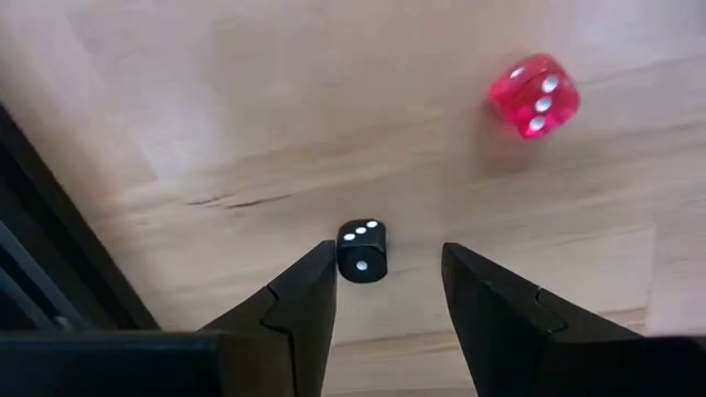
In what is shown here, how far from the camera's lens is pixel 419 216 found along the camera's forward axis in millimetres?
106

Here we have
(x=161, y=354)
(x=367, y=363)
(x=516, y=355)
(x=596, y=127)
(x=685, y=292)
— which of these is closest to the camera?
(x=161, y=354)

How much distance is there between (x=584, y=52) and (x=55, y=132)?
14.5cm

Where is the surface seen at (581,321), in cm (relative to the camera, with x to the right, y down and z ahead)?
(3.9, 2.1, 6.1)

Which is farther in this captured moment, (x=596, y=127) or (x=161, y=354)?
(x=596, y=127)

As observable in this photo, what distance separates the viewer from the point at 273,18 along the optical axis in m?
0.085

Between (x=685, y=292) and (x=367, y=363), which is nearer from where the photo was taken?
(x=685, y=292)

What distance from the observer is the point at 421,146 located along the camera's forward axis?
0.096 meters

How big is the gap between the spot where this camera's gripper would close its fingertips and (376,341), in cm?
4.1

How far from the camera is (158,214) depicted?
11.6 cm

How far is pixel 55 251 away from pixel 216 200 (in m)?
0.053

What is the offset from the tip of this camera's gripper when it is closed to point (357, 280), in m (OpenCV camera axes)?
(-0.009, 0.006, 0.003)

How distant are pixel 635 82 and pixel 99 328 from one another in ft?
0.569

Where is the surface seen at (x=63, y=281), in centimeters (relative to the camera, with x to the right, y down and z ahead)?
(-9.3, 2.6, 11.2)

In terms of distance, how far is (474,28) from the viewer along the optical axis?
0.081 metres

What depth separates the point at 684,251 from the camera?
102 mm

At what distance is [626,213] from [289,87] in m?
0.098

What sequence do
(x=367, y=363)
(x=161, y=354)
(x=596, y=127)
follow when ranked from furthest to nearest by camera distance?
(x=367, y=363), (x=596, y=127), (x=161, y=354)

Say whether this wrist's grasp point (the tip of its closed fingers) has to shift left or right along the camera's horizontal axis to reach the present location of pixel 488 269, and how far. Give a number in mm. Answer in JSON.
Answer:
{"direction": "right", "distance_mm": 21}

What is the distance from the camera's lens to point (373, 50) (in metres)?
0.086

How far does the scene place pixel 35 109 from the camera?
103mm

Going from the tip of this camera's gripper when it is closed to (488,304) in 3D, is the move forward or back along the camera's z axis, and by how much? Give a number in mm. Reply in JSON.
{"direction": "back", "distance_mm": 34}

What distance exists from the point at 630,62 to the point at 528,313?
0.208ft

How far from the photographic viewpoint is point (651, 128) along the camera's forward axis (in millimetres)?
87

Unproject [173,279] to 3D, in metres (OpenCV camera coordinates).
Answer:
(-0.066, 0.029, 0.130)

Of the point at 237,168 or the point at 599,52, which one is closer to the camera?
the point at 599,52

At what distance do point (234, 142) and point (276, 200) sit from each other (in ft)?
0.068
